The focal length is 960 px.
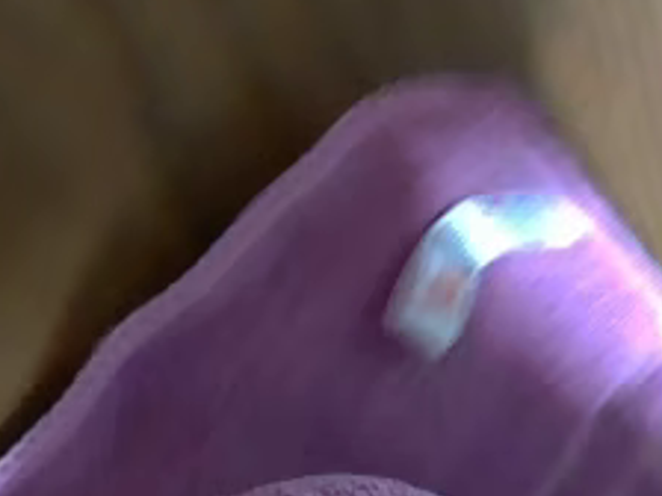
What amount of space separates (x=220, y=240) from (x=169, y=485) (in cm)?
4.1

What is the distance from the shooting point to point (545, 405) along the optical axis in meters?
0.219

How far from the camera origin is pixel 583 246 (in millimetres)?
206

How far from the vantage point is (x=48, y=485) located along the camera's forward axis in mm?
140

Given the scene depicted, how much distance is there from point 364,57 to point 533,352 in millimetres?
87

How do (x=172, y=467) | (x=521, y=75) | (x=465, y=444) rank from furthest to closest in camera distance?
(x=465, y=444) → (x=521, y=75) → (x=172, y=467)

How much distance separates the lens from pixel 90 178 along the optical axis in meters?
0.129

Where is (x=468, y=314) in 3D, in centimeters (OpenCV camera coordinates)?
(2.7, 1.3, 19.0)

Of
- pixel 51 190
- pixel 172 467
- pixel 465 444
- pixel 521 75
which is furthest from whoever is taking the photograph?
pixel 465 444

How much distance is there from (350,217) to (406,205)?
12mm

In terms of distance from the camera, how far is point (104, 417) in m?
0.143

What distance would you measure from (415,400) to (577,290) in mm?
49

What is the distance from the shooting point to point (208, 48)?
133 mm

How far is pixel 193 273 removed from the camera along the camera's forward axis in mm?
145

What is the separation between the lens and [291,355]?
0.533 ft

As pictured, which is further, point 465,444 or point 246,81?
point 465,444

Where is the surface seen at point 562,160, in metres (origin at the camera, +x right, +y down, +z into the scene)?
(0.046, -0.017, 0.192)

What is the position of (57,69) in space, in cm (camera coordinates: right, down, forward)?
(-3.4, -2.2, 12.0)

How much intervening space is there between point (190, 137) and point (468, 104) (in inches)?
2.12

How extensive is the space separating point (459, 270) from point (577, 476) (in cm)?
8.4

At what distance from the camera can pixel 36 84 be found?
120mm

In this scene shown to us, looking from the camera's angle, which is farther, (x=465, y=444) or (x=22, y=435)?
(x=465, y=444)

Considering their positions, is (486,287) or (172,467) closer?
(172,467)
